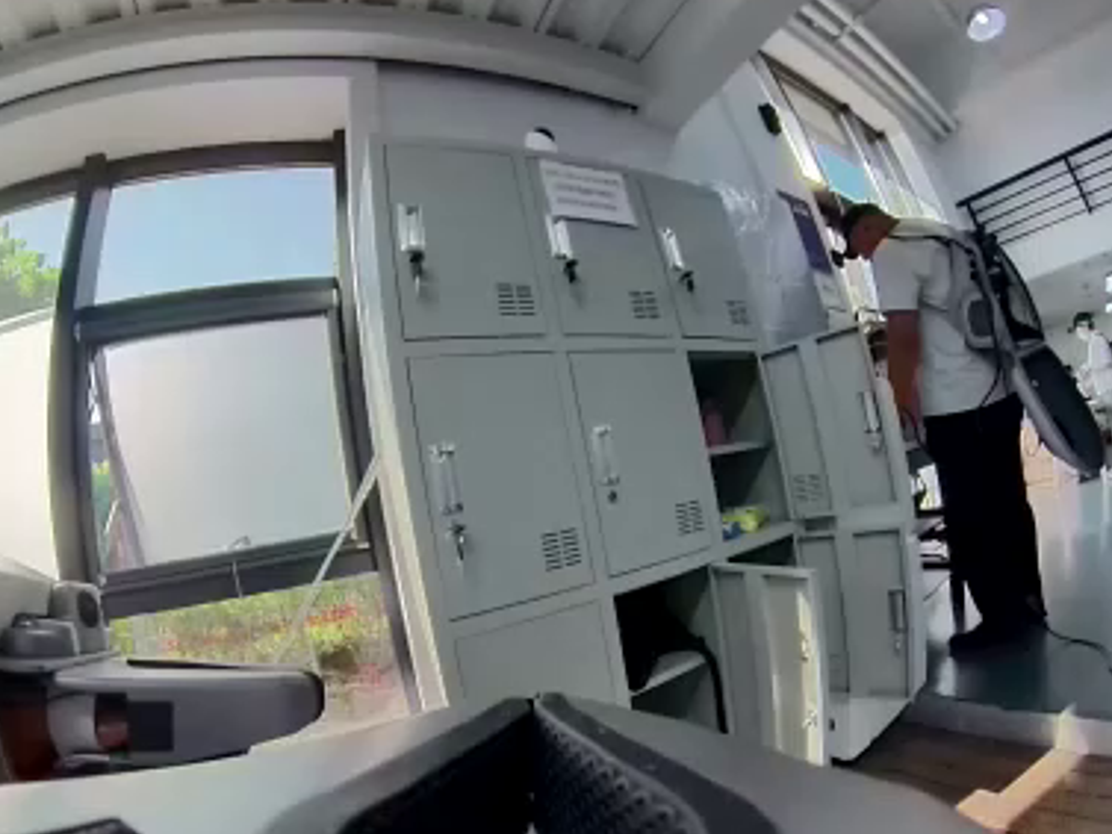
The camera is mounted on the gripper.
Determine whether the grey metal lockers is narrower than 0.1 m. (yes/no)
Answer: No.
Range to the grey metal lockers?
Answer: About 0.755 m.
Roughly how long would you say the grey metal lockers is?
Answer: About 0.416 m.
